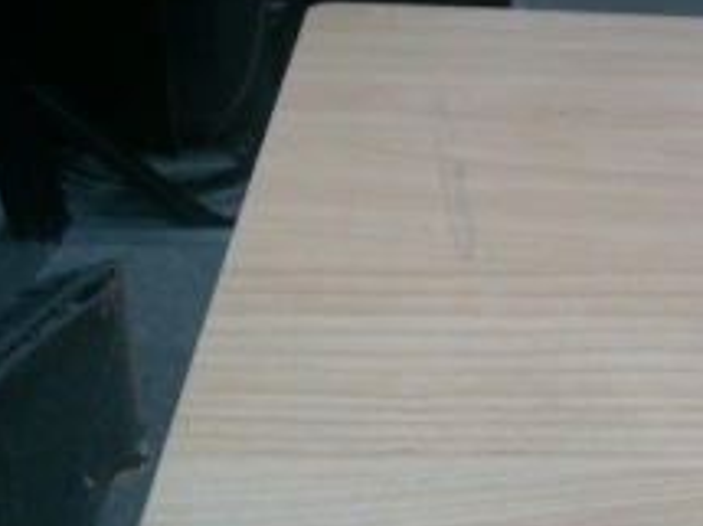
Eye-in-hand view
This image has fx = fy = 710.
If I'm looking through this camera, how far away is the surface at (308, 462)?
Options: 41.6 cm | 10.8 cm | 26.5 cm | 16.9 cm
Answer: 16.9 cm
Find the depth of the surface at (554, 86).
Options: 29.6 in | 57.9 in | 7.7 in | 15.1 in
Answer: 15.1 in
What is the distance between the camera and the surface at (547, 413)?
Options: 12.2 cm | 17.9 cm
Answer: 17.9 cm
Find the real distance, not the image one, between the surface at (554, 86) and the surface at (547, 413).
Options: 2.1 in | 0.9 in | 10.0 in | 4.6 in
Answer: 10.0 in
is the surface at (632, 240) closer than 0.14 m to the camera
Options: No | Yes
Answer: No
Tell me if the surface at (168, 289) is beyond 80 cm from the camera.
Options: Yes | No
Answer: Yes
